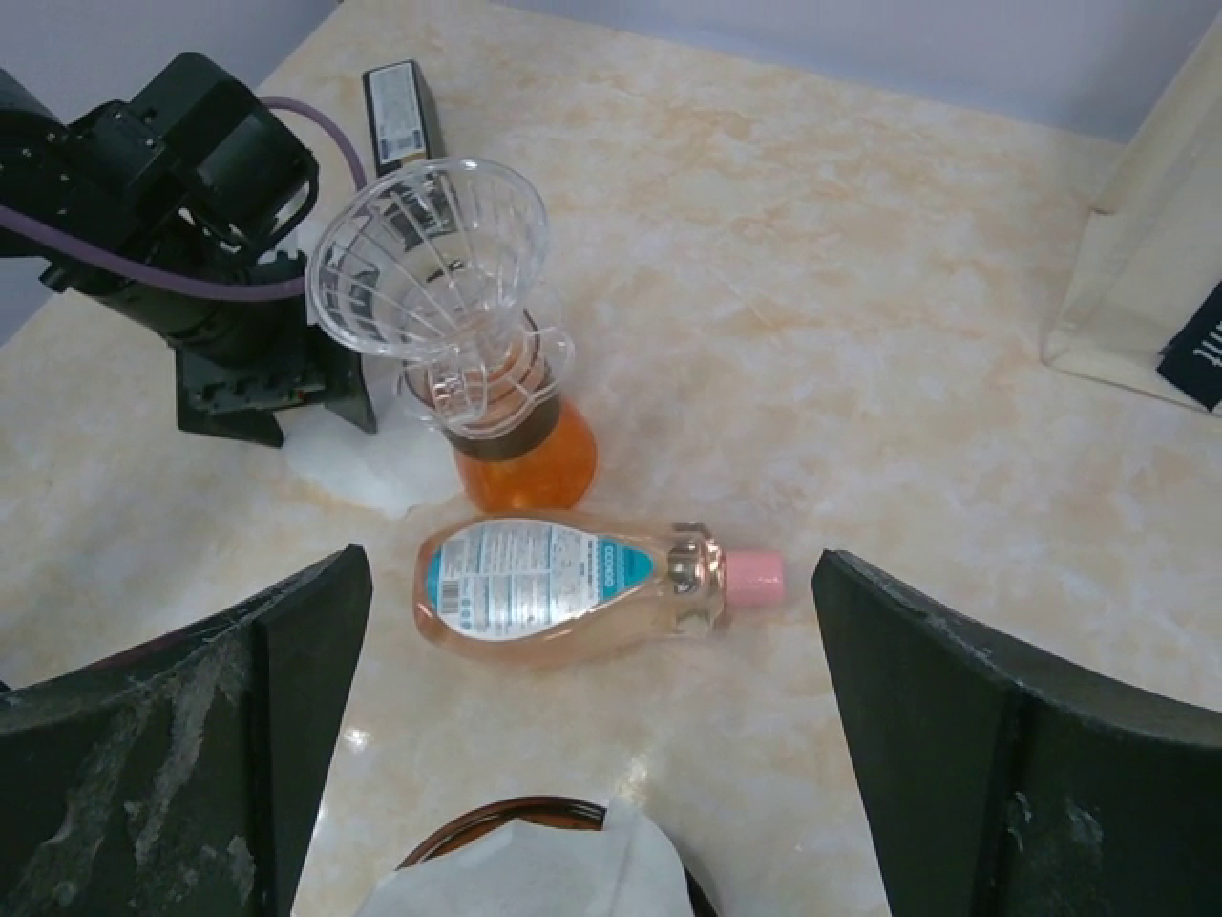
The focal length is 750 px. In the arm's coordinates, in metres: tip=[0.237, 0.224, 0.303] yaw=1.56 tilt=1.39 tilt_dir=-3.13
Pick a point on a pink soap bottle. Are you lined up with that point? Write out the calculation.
Pink soap bottle: pixel (558, 587)
Where the gripper would land if lowered vertically: (679, 768)
Gap right in the picture ≈ -0.057 m
Gap up in the picture ≈ 0.085 m
Picture right, in the arm's axes = (cos(yaw), sin(yaw)) = (cos(1.56), sin(1.56)) = (0.011, 1.000)
Picture up, in the arm's axes = (-sin(yaw), cos(yaw)) = (-1.000, 0.011)
Move = gap right * picture right + gap up * picture up = -0.057 * (0.011, 1.000) + 0.085 * (-1.000, 0.011) = (-0.086, -0.056) m
Goal = tip + move = (0.237, 0.224) + (-0.086, -0.056) = (0.151, 0.168) m
Length of the move = sqrt((-0.086)^2 + (-0.056)^2) = 0.103 m
Lined up (within 0.02 m)? 0.103 >= 0.02, so no
